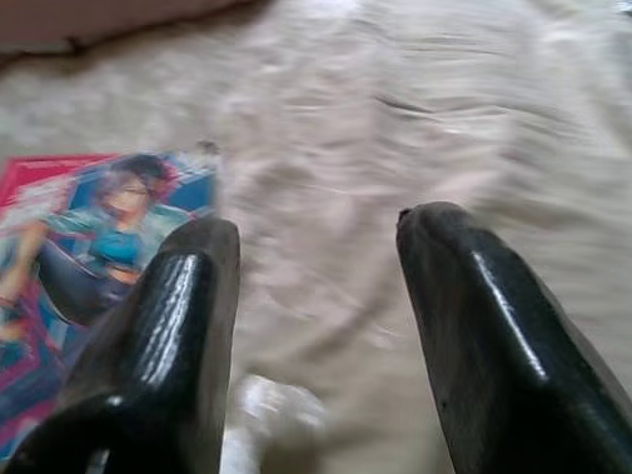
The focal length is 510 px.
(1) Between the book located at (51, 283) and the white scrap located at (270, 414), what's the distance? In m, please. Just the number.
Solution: 0.121
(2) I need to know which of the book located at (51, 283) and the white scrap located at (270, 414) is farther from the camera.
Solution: book
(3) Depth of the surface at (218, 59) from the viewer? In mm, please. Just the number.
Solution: 379
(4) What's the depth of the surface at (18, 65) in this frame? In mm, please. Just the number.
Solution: 360
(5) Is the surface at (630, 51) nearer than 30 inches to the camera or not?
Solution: yes
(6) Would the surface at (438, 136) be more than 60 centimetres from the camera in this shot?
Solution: no
